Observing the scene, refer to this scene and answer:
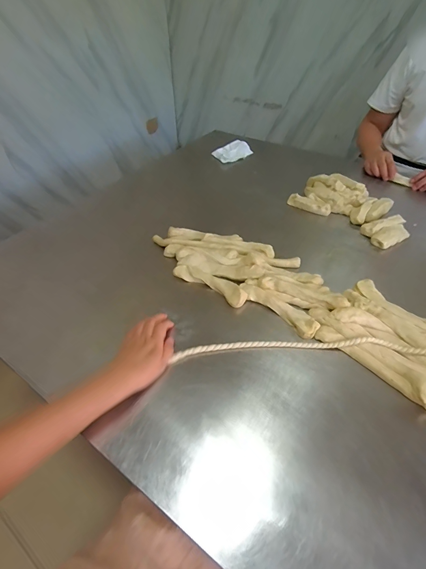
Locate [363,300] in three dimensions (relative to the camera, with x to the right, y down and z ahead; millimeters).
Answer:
(287, 31, 575)

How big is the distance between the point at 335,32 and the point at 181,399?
5.117ft

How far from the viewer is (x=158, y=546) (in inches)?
18.00

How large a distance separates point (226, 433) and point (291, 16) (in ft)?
5.276

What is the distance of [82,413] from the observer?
422mm

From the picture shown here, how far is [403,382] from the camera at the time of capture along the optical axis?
469mm

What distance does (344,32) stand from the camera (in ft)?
4.084

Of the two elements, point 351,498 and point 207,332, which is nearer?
point 351,498

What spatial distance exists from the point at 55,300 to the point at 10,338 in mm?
205

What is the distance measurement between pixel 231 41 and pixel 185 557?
6.031ft

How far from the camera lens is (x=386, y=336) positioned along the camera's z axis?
0.540 m

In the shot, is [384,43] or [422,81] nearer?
[422,81]

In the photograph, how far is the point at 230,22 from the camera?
1378 mm

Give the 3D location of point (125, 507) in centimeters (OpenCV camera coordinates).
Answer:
(-14.9, 38.0, 51.5)

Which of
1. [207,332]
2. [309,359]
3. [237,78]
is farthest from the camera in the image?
[237,78]

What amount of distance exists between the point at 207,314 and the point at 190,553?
374 mm

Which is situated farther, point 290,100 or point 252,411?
point 290,100

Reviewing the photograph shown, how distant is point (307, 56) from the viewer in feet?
4.375

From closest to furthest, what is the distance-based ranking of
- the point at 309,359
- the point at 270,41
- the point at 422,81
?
the point at 309,359, the point at 422,81, the point at 270,41

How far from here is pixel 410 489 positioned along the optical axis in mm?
380

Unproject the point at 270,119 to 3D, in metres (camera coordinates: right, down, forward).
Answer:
(0.294, -0.838, 1.533)

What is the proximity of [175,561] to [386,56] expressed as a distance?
171.7cm

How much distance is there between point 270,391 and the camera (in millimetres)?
468
